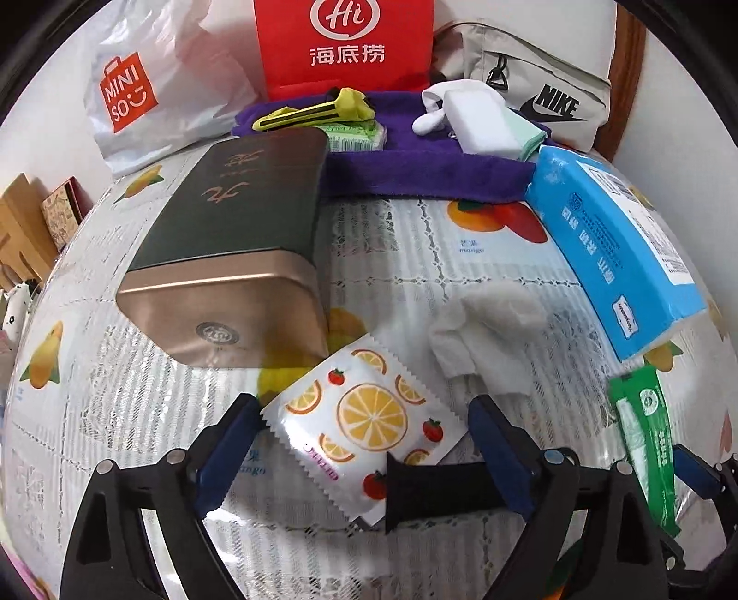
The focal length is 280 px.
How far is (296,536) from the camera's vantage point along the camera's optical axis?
0.09 m

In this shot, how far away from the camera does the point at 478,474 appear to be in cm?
9.5

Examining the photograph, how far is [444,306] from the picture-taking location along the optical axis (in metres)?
0.14

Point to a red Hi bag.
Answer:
(346,41)

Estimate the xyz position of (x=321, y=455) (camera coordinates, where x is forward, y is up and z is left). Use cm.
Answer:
(10.0, -5.2, 1.7)

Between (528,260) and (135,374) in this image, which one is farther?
(528,260)

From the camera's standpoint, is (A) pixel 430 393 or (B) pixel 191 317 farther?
(A) pixel 430 393

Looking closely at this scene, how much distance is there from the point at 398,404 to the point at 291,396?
4.4cm

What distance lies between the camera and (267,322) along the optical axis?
0.09 m

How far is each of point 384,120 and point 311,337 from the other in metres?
0.30

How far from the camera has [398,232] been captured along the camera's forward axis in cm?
17.3

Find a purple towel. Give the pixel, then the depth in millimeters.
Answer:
[428, 170], 170 millimeters

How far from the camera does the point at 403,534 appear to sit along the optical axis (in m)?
0.09

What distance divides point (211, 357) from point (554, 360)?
0.556 ft

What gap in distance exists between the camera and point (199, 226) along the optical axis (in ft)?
0.28

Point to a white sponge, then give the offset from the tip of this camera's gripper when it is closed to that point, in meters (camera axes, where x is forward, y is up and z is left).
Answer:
[479, 120], offset (0.061, 0.213, -0.103)

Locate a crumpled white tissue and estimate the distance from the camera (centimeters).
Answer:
(485,336), 12.1 centimeters

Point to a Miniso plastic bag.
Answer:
(152, 87)

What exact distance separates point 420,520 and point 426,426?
4.0 cm

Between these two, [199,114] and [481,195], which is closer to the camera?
[481,195]

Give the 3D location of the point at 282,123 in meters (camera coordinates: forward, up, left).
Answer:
(0.200, 0.175, 0.072)

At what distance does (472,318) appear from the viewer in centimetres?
12.3
